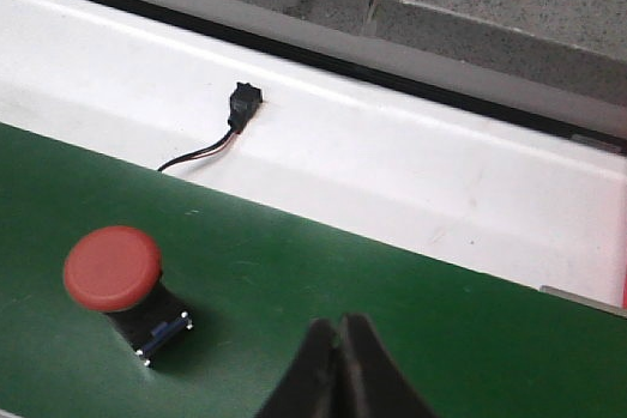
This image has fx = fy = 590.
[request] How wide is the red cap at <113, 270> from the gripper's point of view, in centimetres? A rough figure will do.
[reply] 4 cm
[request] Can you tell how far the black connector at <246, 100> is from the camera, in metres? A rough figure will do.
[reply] 0.45 m
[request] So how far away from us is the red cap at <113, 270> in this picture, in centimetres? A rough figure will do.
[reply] 24 cm
